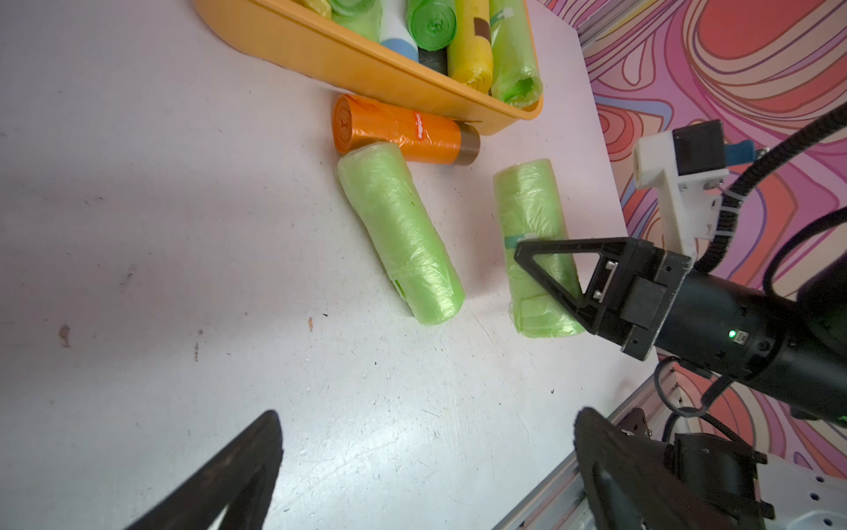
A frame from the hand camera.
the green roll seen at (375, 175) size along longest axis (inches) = 6
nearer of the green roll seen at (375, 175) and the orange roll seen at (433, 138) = green roll
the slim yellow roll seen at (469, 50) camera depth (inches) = 11
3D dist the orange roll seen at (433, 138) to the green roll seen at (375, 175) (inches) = 3
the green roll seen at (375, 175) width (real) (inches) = 2
